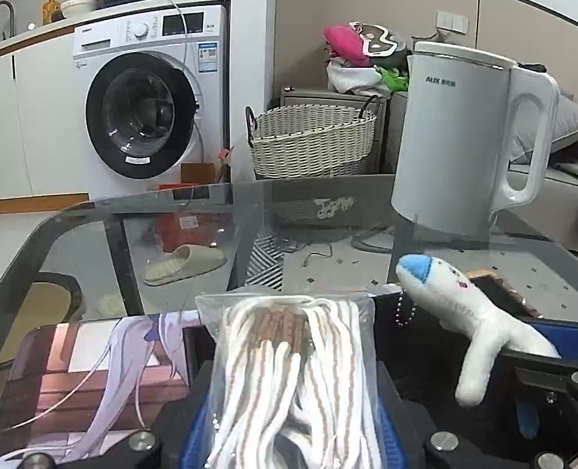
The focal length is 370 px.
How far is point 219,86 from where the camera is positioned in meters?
1.249

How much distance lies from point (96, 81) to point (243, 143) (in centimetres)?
62.4

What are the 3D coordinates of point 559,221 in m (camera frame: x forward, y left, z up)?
(1.184, -1.072, 0.084)

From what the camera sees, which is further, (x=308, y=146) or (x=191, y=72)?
(x=191, y=72)

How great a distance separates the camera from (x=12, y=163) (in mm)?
1439

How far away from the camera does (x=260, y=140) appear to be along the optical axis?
108.3 centimetres

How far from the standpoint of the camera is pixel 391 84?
140.3 cm

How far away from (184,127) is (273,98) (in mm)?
511

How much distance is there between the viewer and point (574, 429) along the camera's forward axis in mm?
77

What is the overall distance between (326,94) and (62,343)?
142.9cm

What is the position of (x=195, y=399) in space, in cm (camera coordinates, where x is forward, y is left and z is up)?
(9.1, 2.6, -4.4)

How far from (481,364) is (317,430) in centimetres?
7.0

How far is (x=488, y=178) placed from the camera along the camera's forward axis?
392 millimetres

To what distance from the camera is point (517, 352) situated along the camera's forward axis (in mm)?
120

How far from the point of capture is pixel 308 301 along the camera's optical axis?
0.460ft

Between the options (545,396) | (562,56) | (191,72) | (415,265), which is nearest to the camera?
(545,396)

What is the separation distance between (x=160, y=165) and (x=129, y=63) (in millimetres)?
403

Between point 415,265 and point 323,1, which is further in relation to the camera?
point 323,1

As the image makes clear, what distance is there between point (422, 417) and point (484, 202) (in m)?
0.391

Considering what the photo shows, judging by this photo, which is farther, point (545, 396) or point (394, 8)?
point (394, 8)

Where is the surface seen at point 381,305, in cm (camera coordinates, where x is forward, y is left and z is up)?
(18.2, -4.7, -3.6)

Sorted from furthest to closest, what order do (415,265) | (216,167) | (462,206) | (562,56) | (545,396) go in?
(562,56)
(216,167)
(462,206)
(415,265)
(545,396)

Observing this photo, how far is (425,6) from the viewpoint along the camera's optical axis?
1.518 meters
